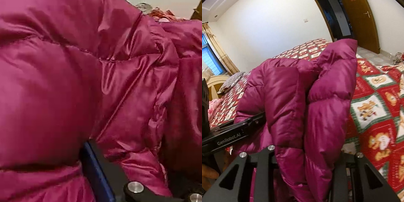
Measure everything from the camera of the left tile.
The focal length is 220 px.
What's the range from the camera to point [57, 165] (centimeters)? Roughly 8.9 centimeters
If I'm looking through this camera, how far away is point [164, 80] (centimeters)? Roughly 14.9 centimeters
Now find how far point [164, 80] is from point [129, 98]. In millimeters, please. Roughly 33 millimeters
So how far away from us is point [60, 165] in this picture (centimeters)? Roughly 9.1 centimeters
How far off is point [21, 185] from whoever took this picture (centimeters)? Roughly 7.2 centimeters
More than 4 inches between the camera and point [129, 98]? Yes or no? Yes
